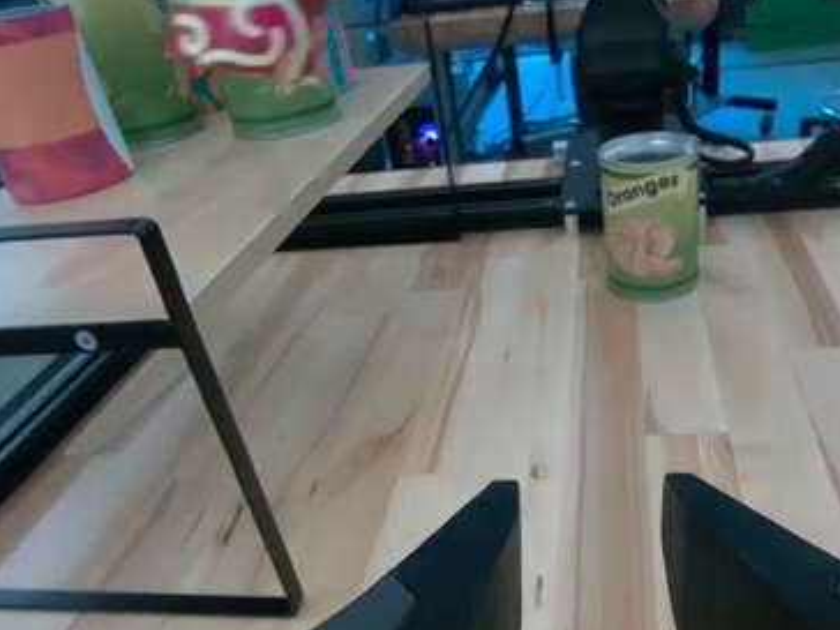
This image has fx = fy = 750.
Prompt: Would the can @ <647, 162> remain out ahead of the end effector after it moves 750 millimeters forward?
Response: nope

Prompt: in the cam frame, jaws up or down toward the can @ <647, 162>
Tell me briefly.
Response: I'd say up.

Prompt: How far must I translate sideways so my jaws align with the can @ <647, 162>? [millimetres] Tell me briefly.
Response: 71 millimeters to the right or so.

